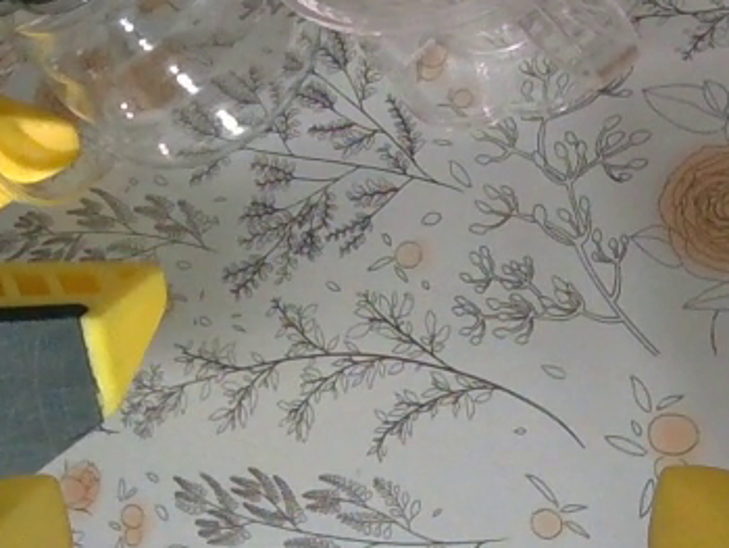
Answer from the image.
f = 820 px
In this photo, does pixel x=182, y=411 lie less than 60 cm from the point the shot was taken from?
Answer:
Yes.
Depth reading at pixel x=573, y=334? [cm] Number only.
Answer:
24.1
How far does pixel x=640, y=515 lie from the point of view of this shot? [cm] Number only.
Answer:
22.5
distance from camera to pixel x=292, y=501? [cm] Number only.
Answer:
26.4
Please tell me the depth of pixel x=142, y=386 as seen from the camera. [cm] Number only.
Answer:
29.4
